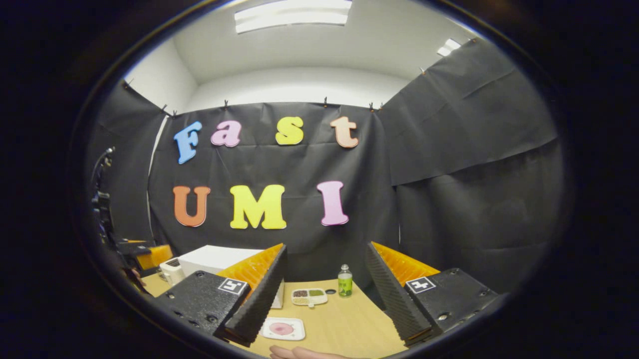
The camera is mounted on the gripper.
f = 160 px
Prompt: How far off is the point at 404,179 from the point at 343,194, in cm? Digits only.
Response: 40.2

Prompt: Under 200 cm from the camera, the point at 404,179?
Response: Yes

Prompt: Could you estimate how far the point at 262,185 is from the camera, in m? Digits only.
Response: 0.946

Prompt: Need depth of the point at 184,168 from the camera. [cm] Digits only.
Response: 81.6

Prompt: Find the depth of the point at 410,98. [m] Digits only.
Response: 0.829

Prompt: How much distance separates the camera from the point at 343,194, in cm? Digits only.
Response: 97.7

